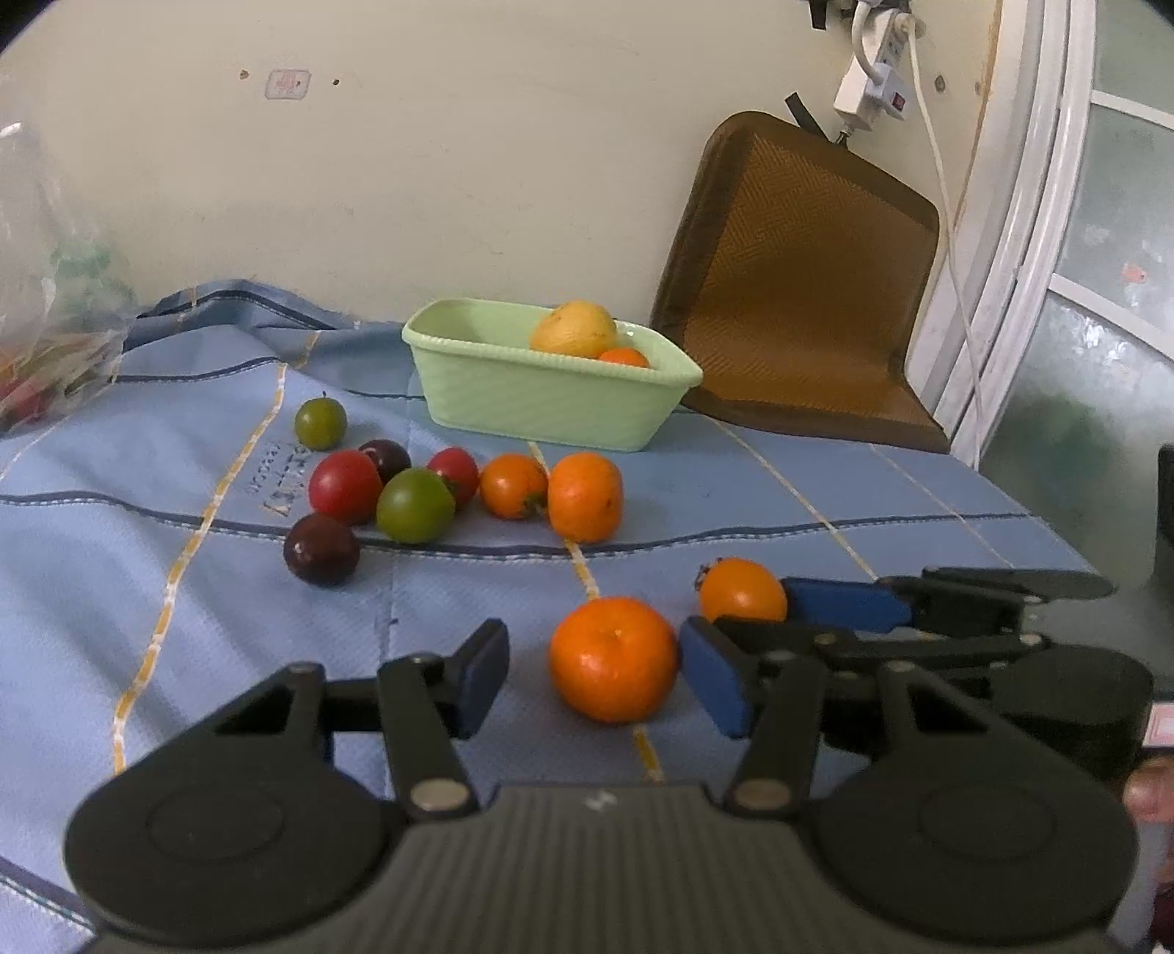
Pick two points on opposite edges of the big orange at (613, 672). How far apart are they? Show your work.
Physical span ≈ 3.8 cm
Edge pixels: (613, 596), (613, 723)
Apparent span = 723 - 596 = 127 px
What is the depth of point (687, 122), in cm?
39.3
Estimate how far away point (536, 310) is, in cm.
42.0
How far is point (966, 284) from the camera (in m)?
0.563
